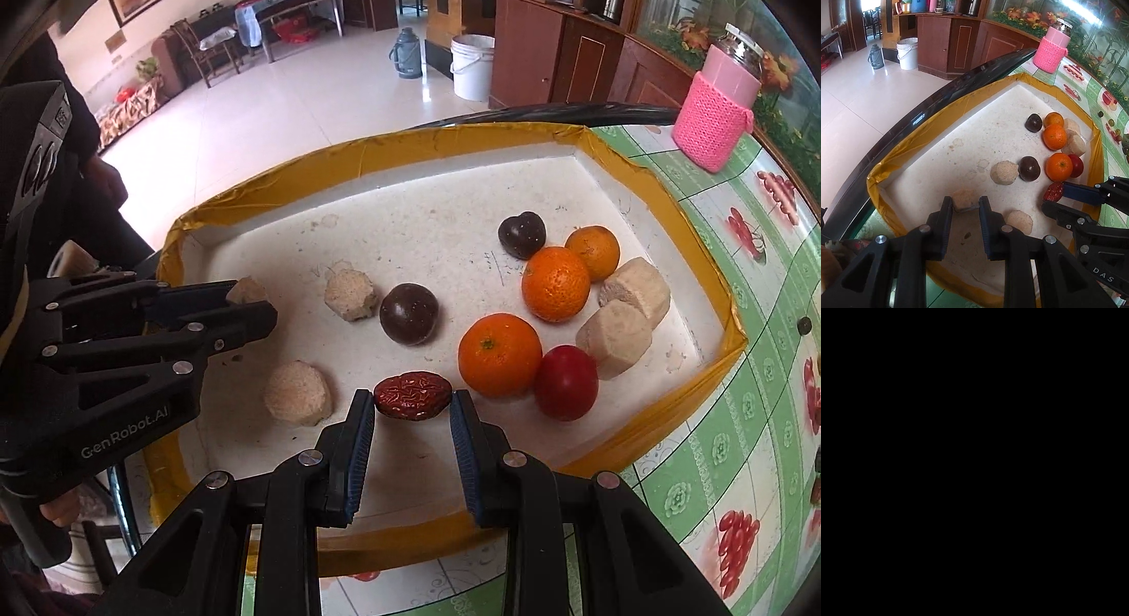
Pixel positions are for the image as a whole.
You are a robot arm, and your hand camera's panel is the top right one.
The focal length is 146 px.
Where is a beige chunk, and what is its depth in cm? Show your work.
Pixel: (965, 202)
Edges: (964, 189), (967, 211)
Apparent size = √((967 − 964)² + (211 − 189)²) = 22 px
True size ≈ 1.8 cm
Distance = focal length × true size / apparent size = 146 × 1.8 / 22 = 11.9 cm
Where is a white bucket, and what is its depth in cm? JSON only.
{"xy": [907, 54], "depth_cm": 120.1}
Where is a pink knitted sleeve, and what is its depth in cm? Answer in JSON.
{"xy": [1052, 52], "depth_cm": 25.4}
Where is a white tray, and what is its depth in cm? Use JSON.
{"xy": [929, 141], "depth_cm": 14.0}
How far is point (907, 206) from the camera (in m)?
0.122
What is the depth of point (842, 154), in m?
0.856
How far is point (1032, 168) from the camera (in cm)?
13.9
